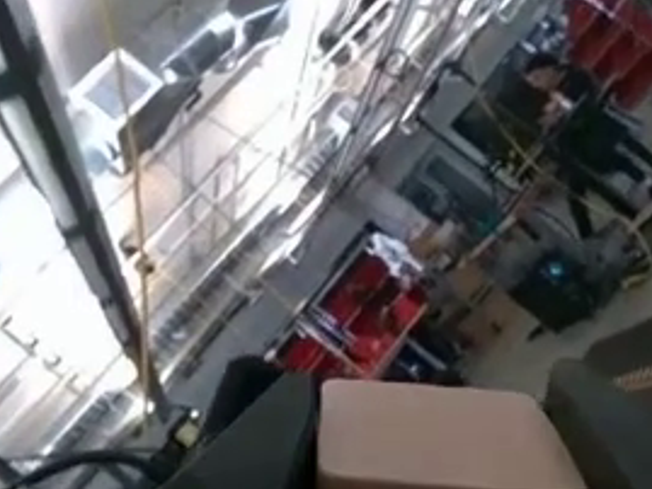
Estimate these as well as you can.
Q: How far into the scene is the surface at x=289, y=272, counting from the camera?
A: The surface at x=289, y=272 lies at roughly 5.03 m from the camera.
Q: From this vantage point, how far off is the surface at x=270, y=209?
A: The camera is separated from the surface at x=270, y=209 by 4.77 m.
Q: Find the distance between the surface at x=132, y=37 and the camera.
A: The camera sees the surface at x=132, y=37 at a depth of 3.42 m.
Q: Distance of the surface at x=277, y=71 from the lens?
A: The depth of the surface at x=277, y=71 is 4.61 m.
Q: Estimate depth: the surface at x=621, y=81.
A: Measured from the camera, the surface at x=621, y=81 is 5.37 m away.
Q: Tell me the distance from the viewpoint to the surface at x=279, y=177.
A: The depth of the surface at x=279, y=177 is 4.74 m.
Q: Could you estimate how far the surface at x=415, y=136 is from the camera?
A: From the viewpoint of this photo, the surface at x=415, y=136 is 5.21 m away.
Q: I want to know how far the surface at x=289, y=272 is from the surface at x=270, y=209.
A: The surface at x=270, y=209 lies at a distance from the surface at x=289, y=272 of about 0.48 m.
